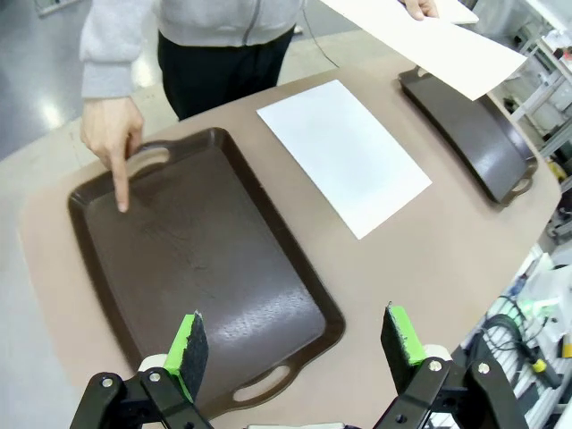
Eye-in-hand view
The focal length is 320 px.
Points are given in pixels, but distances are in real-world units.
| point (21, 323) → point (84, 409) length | 159.3 centimetres. |
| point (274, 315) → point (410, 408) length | 38.0 centimetres. |
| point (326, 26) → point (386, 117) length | 208.7 centimetres. |
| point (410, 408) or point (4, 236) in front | Point (410, 408). |
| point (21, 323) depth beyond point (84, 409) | 99.7 centimetres. |
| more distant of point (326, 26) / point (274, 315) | Point (326, 26). |
